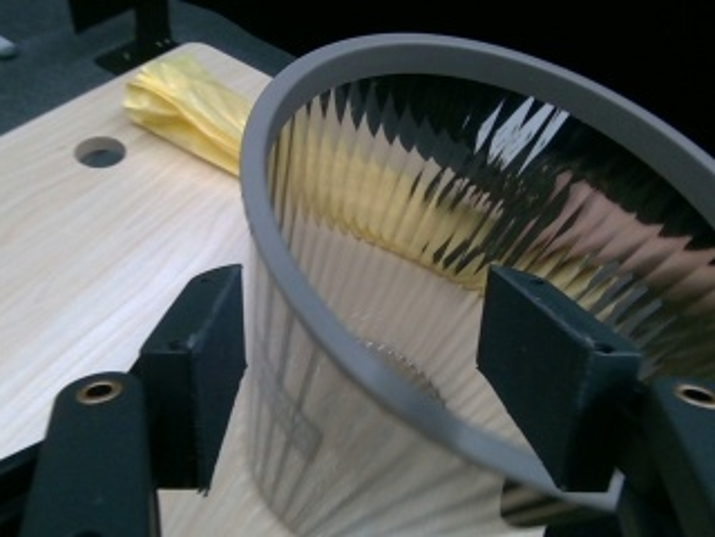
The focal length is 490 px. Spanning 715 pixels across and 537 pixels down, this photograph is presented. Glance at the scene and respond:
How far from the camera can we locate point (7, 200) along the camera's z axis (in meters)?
0.419

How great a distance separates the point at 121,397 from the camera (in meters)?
0.064

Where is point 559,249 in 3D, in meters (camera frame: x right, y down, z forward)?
(0.103, -0.010, 0.255)

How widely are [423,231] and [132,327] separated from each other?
0.247 meters

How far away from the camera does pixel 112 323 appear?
37.3 cm

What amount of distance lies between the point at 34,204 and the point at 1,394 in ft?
0.609

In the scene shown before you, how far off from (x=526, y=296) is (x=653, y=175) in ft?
0.600

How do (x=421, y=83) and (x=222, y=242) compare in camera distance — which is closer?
(x=421, y=83)

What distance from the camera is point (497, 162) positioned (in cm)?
26.2

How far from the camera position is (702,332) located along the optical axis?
0.675 ft

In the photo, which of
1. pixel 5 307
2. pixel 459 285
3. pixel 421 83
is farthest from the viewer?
pixel 5 307

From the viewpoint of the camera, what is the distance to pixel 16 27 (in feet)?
5.466

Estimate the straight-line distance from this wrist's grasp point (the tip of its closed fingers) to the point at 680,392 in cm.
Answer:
6.3

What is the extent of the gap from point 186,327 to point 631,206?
8.93 inches

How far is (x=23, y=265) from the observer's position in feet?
1.262

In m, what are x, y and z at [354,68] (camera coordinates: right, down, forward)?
(-0.002, -0.090, 0.218)

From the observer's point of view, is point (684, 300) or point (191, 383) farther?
point (684, 300)

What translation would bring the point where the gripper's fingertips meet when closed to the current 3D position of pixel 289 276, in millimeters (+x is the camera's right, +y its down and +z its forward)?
(-20, -5, 20)

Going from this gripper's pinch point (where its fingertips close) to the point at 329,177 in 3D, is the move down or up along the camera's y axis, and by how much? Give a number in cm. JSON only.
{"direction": "up", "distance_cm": 5.3}

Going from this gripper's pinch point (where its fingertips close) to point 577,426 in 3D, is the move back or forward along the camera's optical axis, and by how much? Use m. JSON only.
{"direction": "back", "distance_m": 0.040}

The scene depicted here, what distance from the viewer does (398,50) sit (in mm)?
226

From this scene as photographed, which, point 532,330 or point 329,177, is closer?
point 532,330

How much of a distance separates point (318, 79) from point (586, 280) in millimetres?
161

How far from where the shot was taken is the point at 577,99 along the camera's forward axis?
0.244 meters

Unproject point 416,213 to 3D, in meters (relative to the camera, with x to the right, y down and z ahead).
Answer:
(0.033, -0.031, 0.275)

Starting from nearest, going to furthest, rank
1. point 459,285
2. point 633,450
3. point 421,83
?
point 633,450
point 421,83
point 459,285

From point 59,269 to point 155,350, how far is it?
0.390m
